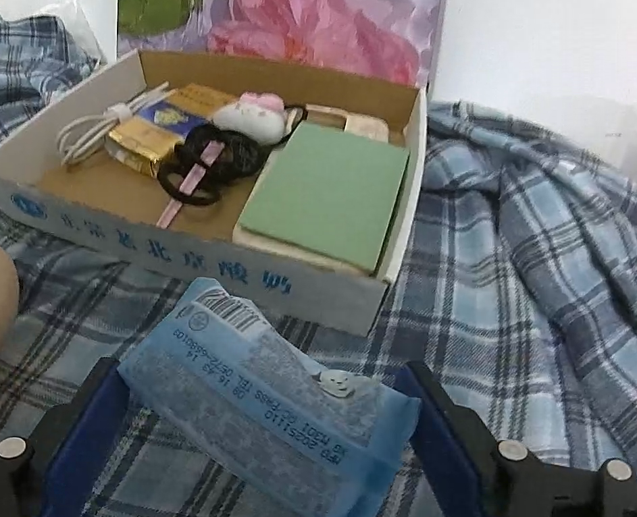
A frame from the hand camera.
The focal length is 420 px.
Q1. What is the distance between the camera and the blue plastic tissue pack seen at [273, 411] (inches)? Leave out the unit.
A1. 3.6

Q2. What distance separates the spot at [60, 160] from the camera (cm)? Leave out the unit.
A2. 24.6

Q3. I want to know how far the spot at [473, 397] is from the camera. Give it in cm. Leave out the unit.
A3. 15.6

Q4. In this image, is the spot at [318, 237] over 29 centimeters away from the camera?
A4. No

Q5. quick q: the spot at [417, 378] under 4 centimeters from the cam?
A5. No

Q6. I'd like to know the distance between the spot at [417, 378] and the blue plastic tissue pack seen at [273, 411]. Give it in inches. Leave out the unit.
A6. 1.5

